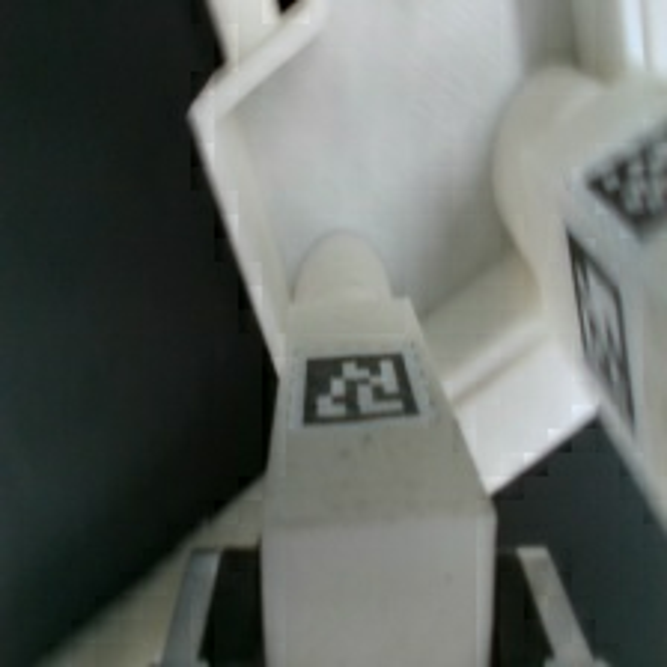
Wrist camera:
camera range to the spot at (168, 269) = 150 mm.
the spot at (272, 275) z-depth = 137 mm.
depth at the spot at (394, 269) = 152 mm.
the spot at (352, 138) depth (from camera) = 141 mm.
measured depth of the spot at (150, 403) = 161 mm.
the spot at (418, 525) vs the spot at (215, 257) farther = The spot at (215, 257).
